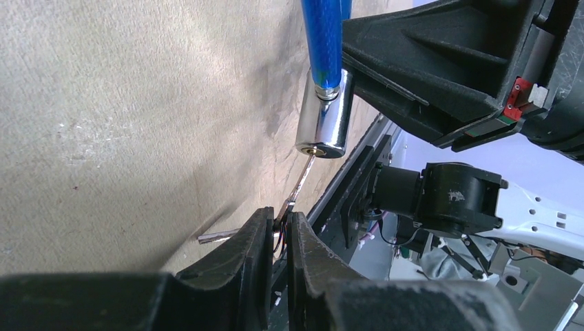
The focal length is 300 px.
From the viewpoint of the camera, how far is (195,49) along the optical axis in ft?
0.405

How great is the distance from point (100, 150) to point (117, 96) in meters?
0.019

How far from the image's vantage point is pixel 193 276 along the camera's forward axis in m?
0.069

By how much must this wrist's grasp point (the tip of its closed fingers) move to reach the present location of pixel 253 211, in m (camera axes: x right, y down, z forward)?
(-0.019, 0.003, 0.038)

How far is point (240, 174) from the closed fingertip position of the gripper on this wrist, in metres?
0.037

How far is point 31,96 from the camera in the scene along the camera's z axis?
0.259 ft

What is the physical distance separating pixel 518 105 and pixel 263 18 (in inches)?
5.10

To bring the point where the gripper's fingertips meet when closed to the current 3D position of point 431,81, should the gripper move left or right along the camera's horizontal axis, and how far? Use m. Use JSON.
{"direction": "right", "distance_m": 0.069}

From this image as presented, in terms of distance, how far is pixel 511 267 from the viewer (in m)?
0.773

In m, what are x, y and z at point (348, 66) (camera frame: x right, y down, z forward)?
(0.026, -0.049, 0.145)

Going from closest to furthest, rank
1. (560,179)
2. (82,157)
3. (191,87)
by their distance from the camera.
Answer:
(82,157) < (191,87) < (560,179)

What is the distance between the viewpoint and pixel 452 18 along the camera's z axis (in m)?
0.147

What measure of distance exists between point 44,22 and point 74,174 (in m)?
0.043

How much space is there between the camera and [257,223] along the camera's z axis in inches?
4.59

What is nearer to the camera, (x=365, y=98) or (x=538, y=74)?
(x=538, y=74)

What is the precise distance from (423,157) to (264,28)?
0.608 meters

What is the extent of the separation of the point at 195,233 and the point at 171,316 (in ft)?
0.370

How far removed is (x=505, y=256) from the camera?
75.2 centimetres

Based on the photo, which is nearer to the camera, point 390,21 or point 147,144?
point 147,144

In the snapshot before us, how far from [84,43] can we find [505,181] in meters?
0.399

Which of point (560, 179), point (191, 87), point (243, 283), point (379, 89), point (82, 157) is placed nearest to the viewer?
point (243, 283)

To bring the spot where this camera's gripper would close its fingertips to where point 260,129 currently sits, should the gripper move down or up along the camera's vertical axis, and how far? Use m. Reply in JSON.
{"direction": "up", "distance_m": 0.046}

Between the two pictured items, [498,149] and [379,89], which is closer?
[379,89]

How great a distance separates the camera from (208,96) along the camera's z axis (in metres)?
0.135

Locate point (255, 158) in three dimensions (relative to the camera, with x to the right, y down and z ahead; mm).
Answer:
(-24, -5, 177)

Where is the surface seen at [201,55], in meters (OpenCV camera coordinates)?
(-0.040, -0.048, 0.127)

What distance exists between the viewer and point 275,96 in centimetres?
18.4
